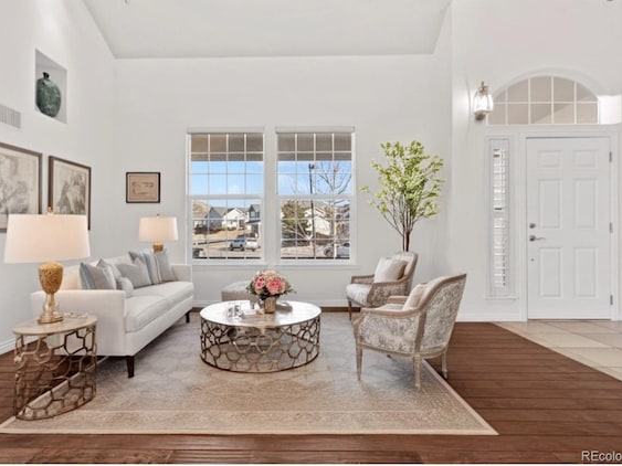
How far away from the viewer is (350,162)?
514 centimetres

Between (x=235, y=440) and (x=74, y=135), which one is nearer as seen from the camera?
(x=235, y=440)

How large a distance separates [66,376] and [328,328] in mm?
2496

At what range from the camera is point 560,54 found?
13.9 ft

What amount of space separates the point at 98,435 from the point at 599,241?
530 cm

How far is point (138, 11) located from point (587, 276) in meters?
6.46

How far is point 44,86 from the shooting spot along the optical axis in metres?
3.64

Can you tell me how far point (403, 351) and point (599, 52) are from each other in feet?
14.6

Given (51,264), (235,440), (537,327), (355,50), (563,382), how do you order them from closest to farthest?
(235,440) < (51,264) < (563,382) < (537,327) < (355,50)

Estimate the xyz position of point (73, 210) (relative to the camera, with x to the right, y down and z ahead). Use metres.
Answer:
(-2.88, -0.27, 4.07)

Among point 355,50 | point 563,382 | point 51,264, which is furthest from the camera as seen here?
point 355,50

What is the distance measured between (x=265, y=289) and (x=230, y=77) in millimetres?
3490

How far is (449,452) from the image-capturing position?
5.85 feet

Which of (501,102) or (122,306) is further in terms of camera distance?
(501,102)

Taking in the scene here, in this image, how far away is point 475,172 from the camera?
4.26m

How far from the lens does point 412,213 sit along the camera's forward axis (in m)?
4.40

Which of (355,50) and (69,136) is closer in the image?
(69,136)

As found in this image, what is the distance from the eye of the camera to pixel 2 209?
3.09m

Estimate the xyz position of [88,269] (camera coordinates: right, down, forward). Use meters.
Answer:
(-1.81, 0.30, 2.75)

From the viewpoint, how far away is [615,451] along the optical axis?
1816mm

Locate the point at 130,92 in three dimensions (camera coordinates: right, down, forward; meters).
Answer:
(-2.64, -2.06, 4.95)

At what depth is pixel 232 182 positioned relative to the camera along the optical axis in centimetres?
513

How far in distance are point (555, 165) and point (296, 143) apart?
330 centimetres
